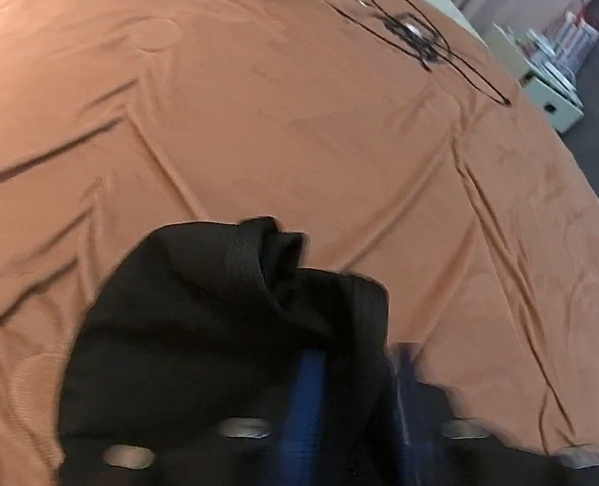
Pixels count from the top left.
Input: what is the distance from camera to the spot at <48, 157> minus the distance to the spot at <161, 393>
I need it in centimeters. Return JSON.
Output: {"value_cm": 10.1}
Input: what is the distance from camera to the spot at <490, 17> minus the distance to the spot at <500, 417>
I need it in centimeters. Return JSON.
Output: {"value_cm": 100.7}
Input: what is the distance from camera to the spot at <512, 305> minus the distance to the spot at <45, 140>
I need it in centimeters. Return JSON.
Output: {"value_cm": 9.4}
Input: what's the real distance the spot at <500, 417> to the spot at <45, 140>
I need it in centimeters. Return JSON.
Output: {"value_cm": 42.3}
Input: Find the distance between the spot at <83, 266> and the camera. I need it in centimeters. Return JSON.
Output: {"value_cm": 21.7}
